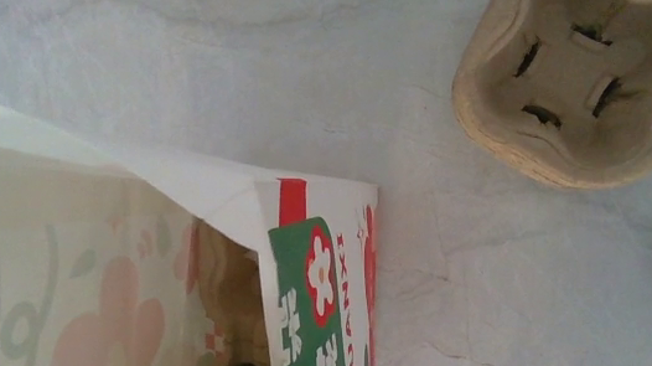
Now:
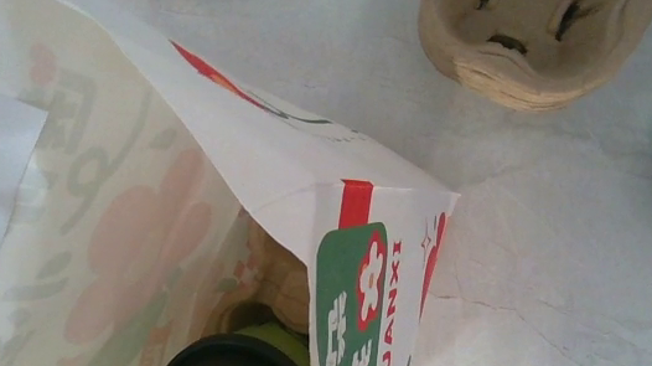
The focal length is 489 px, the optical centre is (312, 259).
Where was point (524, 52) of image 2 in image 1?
[559, 125]
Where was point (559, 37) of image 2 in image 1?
[596, 114]
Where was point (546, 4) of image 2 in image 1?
[585, 78]
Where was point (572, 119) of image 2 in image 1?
[598, 189]
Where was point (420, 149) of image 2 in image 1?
[440, 206]
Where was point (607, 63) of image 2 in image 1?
[650, 159]
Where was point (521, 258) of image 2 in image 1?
[534, 324]
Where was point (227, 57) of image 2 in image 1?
[245, 93]
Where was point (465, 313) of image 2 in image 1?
out of view
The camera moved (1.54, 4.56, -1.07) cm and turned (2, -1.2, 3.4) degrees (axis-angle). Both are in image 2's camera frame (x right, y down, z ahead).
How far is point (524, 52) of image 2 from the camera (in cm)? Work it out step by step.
Match in image 1: (559, 125)
Lens distortion: small
Without the rotation = (559, 125) rotated by (-2, 1.2, -3.4) degrees = (562, 127)
Disparity in y = 127 − 52 = 75 px
Pixels from centre = 127 − 259 = -132 px
Depth = (focal length × move down − pixels from centre × move ahead) / disparity = (489 × 4.56 − (-132) × (-1.07)) / 75 = (2229.84 − 141.24) / 75 = 2088.6 / 75 = 27.8 cm
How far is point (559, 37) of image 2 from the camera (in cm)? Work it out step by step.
Match in image 1: (596, 114)
Lens distortion: small
Without the rotation = (596, 114) rotated by (-2, 1.2, -3.4) degrees = (598, 114)
Disparity in y = 114 − 37 = 77 px
Pixels from centre = 114 − 259 = -145 px
Depth = (focal length × move down − pixels from centre × move ahead) / disparity = (489 × 4.56 − (-145) × (-1.07)) / 77 = (2229.84 − 155.15) / 77 = 2074.69 / 77 = 26.9 cm
